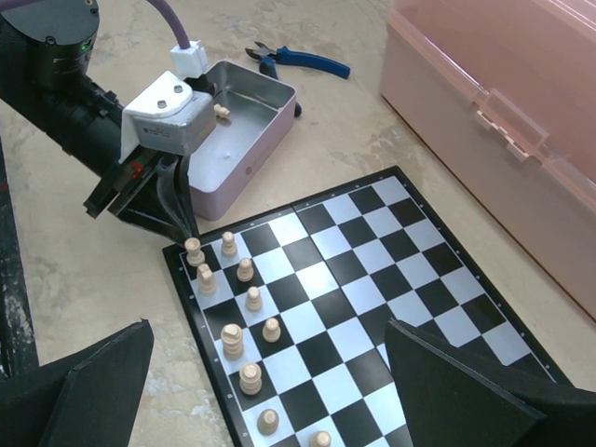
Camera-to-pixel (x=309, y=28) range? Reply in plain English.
The camera sees pixel (x=309, y=28) at a depth of 0.657 metres.
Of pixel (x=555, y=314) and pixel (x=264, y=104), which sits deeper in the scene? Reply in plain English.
Looking at pixel (x=555, y=314) and pixel (x=264, y=104), the one further back is pixel (x=264, y=104).
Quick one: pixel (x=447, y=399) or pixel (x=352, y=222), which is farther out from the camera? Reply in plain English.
From the camera's viewpoint, the farther of pixel (x=352, y=222) and pixel (x=447, y=399) is pixel (x=352, y=222).
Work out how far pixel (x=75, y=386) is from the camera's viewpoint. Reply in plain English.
The camera is separated from pixel (x=75, y=386) by 0.084 metres.
